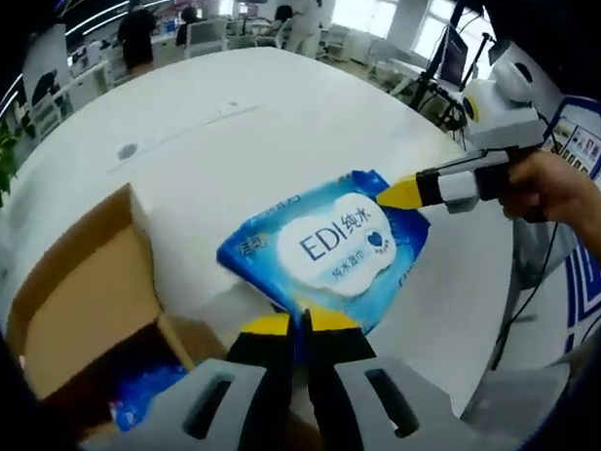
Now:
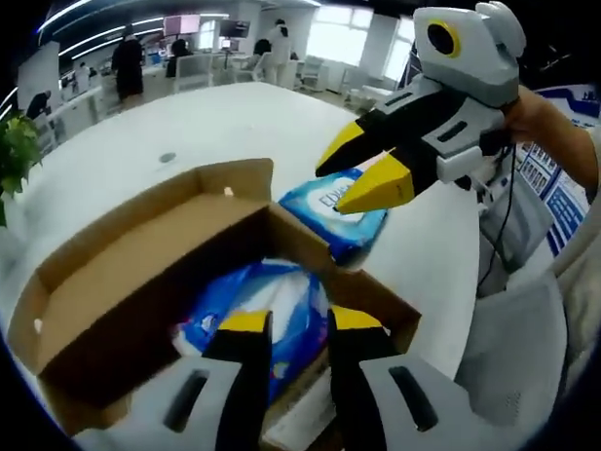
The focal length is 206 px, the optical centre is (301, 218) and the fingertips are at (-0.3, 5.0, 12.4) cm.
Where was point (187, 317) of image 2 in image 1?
[116, 399]
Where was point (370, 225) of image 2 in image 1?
[380, 298]
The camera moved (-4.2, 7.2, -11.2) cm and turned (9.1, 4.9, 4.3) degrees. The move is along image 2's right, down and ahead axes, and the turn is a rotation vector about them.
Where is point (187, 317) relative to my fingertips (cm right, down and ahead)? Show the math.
Match in image 1: (116, 399)
Lens distortion: too large to triangulate
Depth by eye ≈ 13.1 cm
Right of the camera ≈ -9.0 cm
Down from the camera ≈ 7.8 cm
From the fingertips = (right, down, depth) - fingertips = (-9.0, 7.8, 13.1) - (-0.3, 5.0, 12.4) = (-8.7, 2.8, 0.7) cm
If I closed now, would that point be between the fingertips? no
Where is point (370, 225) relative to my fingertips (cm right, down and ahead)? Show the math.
Match in image 1: (380, 298)
Lens distortion: large, but it mostly cancels out here
Corrected for the turn = (380, 298) rotated by (-9.1, -4.9, -4.3) degrees = (373, 329)
Parallax in y = 329 - 225 = 104 px
Pixels from centre = 329 - 218 = 111 px
Depth = (focal length × move down - pixels from centre × move ahead) / parallax = (206 × 7.2 - 111 × (-11.2)) / 104 = (1483.2 - (-1243.2)) / 104 = 2726.4 / 104 = 26.2 cm
Right of the camera ≈ 9.2 cm
Down from the camera ≈ 0.9 cm
From the fingertips = (right, down, depth) - fingertips = (9.2, 0.9, 26.2) - (-0.3, 5.0, 12.4) = (9.5, -4.1, 13.8) cm
If I closed now, would that point be between the fingertips? no
